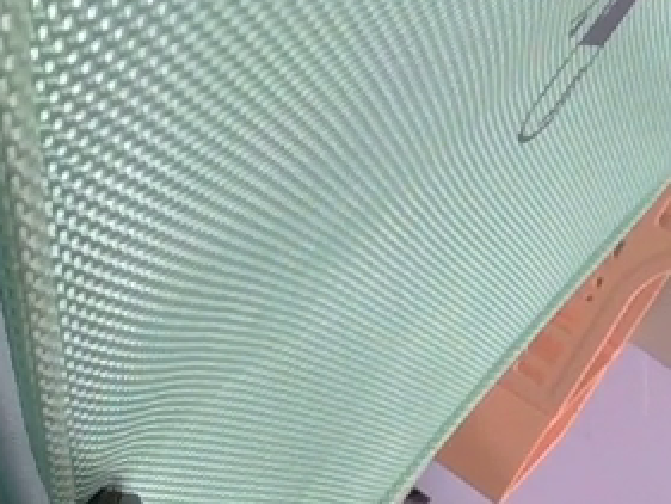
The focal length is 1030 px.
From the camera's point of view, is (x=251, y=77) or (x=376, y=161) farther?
(x=376, y=161)

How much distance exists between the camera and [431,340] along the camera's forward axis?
0.201m

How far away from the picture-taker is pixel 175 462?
5.46 inches

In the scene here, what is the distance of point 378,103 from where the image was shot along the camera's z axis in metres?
0.130

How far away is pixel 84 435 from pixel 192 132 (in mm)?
38

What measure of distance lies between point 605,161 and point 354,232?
9.4 centimetres

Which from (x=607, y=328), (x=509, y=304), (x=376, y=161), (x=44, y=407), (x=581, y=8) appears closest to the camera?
(x=44, y=407)

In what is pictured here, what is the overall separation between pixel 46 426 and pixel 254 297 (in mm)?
36

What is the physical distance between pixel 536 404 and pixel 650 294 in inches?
3.49

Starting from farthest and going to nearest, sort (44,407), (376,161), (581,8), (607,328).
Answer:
1. (607,328)
2. (581,8)
3. (376,161)
4. (44,407)

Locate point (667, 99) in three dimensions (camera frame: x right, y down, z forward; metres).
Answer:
(0.067, -0.031, 0.234)

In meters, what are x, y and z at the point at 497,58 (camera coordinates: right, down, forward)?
(0.021, -0.026, 0.151)

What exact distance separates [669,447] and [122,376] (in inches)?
32.48

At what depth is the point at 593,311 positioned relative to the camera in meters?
0.491

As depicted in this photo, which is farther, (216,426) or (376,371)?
(376,371)

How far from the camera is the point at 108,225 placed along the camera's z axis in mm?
98

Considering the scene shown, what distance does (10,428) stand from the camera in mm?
101

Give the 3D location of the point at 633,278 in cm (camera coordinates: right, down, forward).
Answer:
(12.4, 1.3, 47.4)

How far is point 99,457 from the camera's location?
0.120 meters

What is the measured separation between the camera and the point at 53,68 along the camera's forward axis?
0.267 ft

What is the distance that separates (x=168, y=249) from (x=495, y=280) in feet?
0.372

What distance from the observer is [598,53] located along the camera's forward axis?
0.183m

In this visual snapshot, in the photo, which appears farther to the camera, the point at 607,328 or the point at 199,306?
the point at 607,328
